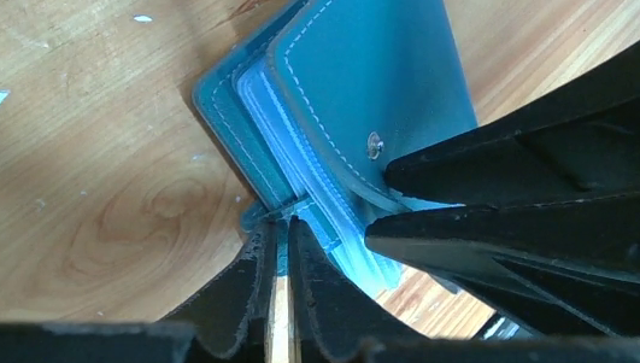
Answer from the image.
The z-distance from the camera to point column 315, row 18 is 12.6 centimetres.
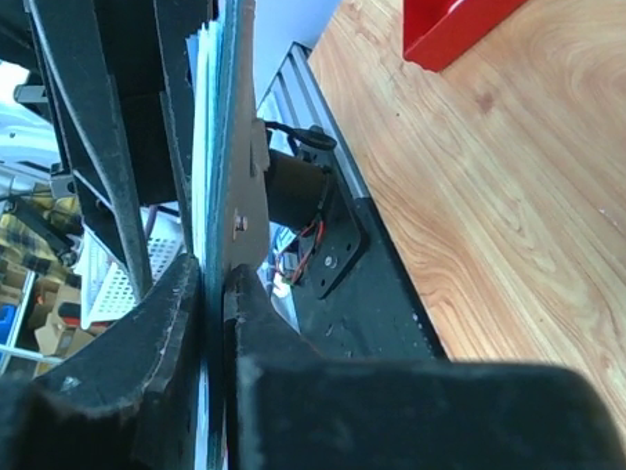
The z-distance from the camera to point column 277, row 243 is 61.6 centimetres.
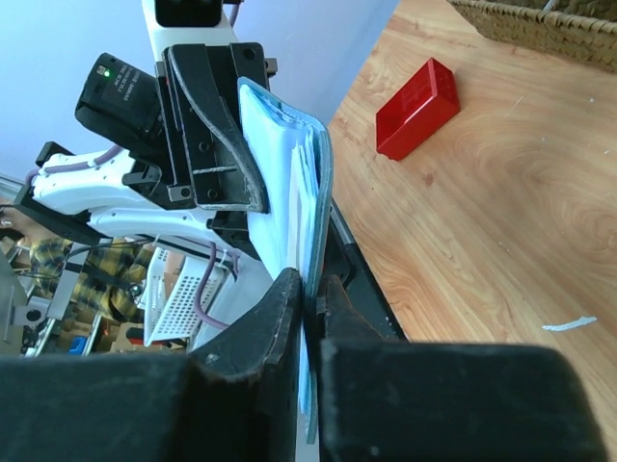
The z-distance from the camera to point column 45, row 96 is 68.3 centimetres.
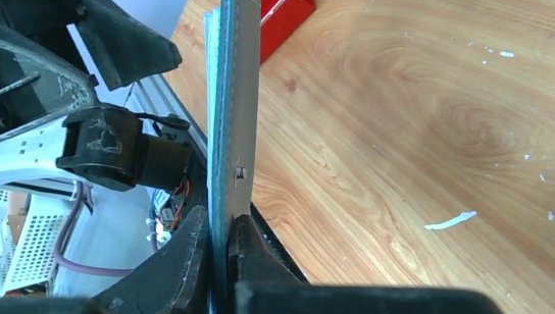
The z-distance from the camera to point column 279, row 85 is 44.7 centimetres.
